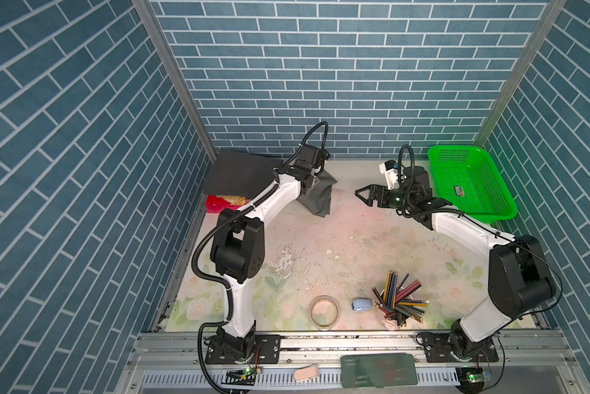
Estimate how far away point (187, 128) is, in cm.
104.9
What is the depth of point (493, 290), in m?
0.497
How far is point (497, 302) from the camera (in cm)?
49.7
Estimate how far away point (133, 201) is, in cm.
75.2
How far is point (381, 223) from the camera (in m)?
1.024
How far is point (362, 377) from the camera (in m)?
0.691
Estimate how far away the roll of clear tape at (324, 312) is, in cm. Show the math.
Endpoints: (309, 312), (339, 312)
Physical size ~ 9.1 cm
Size in the image = 339 - 309 = 30 px
Focal length ~ 270 px
Depth = focal length * physical size / size in the image = 270 * 9.1 / 30 = 81.9 cm
